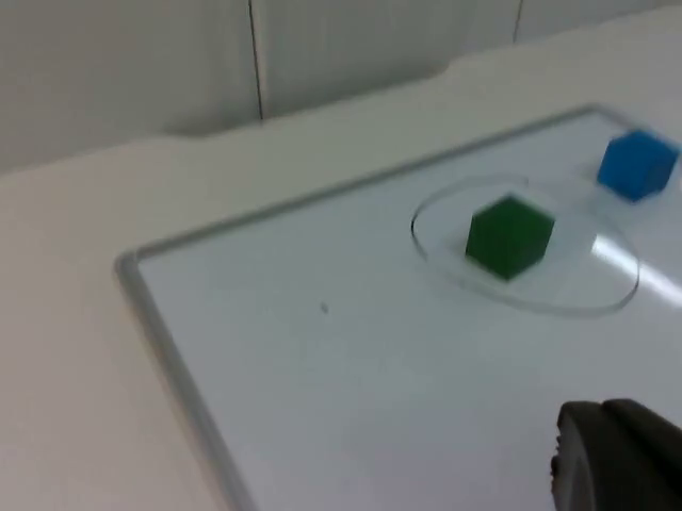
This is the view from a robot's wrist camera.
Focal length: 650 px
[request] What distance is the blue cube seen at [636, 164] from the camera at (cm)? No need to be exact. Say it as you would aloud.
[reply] Sixty-four centimetres
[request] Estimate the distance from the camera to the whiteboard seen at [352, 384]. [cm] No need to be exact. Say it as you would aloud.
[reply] Forty-eight centimetres
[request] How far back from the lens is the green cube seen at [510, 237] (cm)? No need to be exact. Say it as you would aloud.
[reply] Fifty-four centimetres
